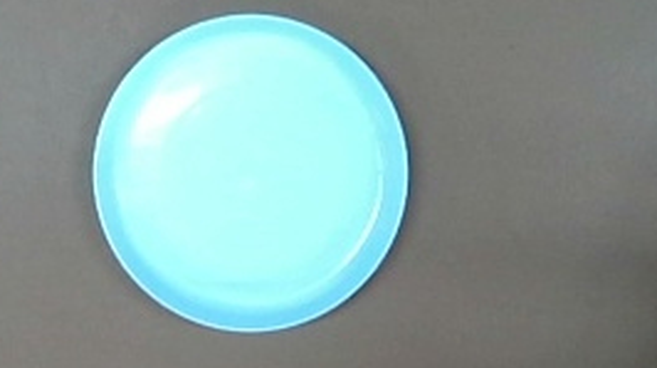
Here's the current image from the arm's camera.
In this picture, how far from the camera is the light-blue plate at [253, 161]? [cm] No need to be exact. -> 57
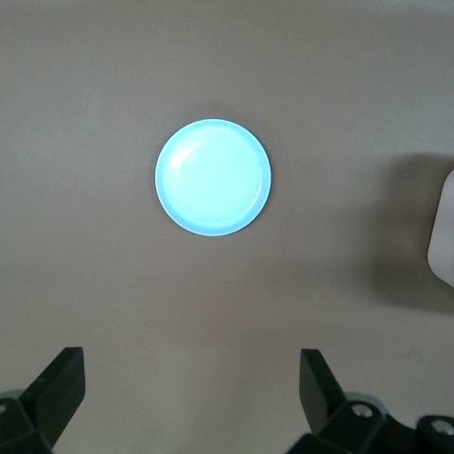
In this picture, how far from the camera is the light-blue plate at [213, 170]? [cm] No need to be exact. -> 60
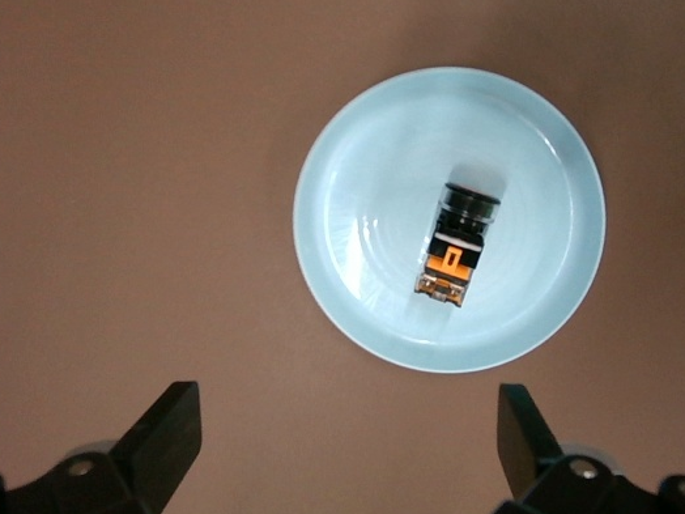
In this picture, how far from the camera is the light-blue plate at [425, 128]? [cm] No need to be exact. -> 31
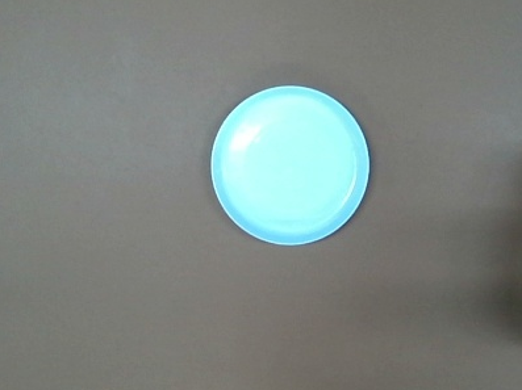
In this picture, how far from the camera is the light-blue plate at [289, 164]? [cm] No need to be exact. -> 61
